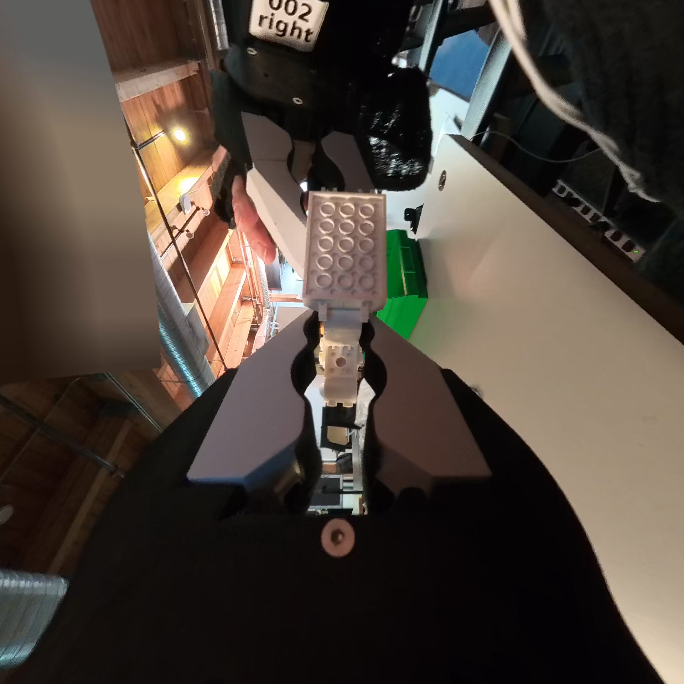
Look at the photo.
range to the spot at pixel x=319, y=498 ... 218.2 cm.
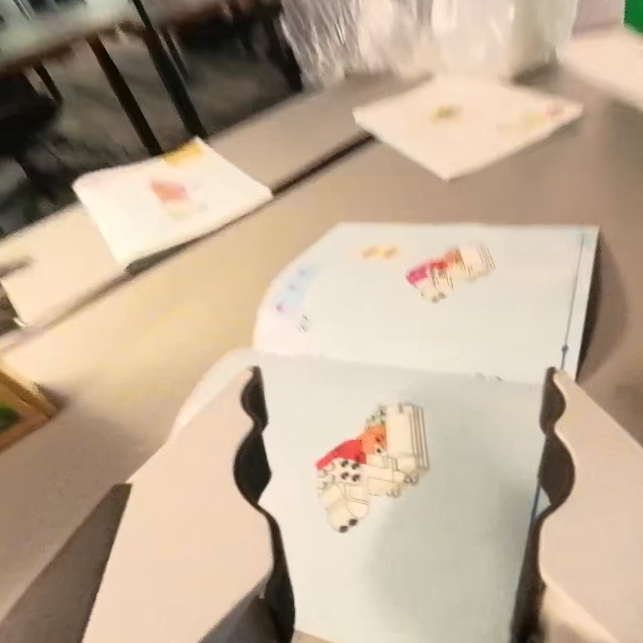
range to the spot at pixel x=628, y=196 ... 28.0 cm.
